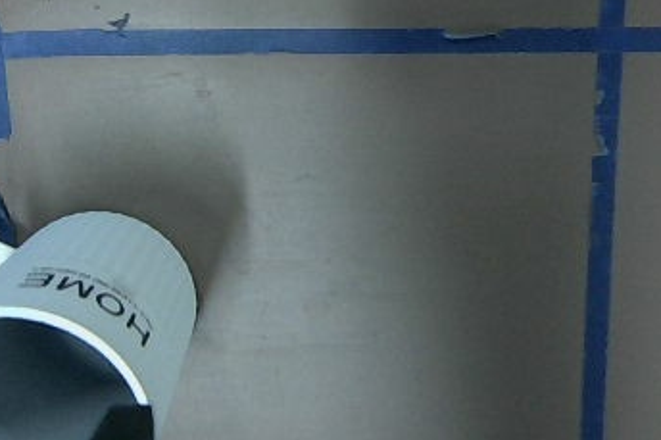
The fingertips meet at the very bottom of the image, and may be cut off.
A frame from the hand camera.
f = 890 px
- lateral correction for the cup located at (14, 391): left
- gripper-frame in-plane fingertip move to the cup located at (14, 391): 0.141 metres to the left and 0.069 metres down
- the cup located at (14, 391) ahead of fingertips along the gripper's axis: 0.168 metres
